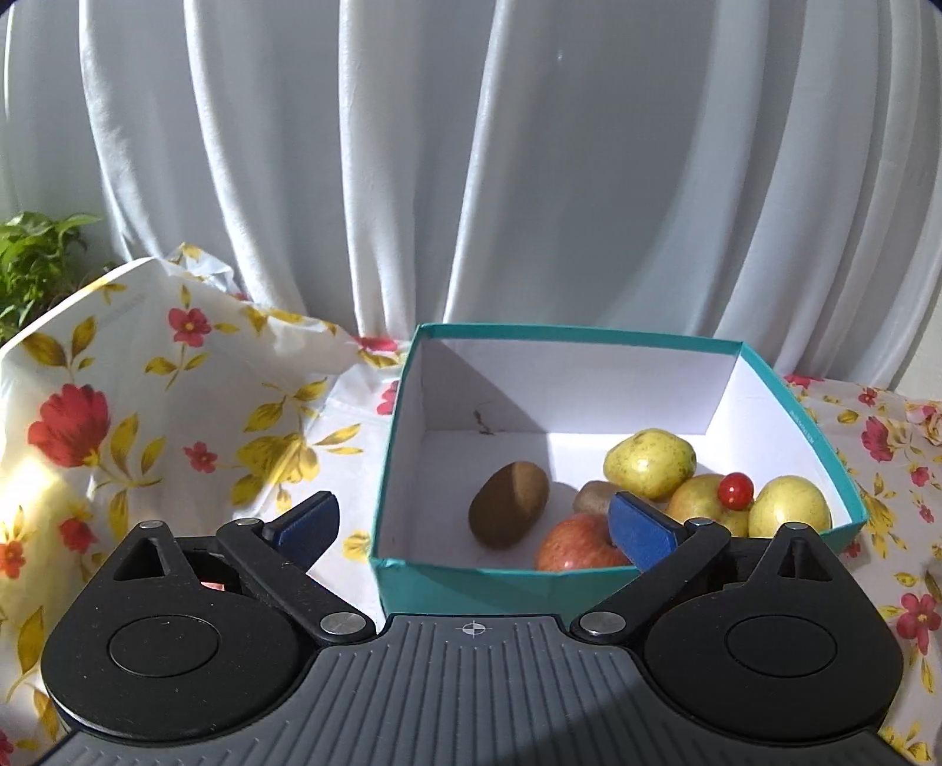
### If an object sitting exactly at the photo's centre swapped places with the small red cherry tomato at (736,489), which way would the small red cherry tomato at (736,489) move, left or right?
left

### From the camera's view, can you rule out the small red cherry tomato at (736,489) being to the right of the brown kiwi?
no

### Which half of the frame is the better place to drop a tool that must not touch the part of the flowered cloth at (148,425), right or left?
right

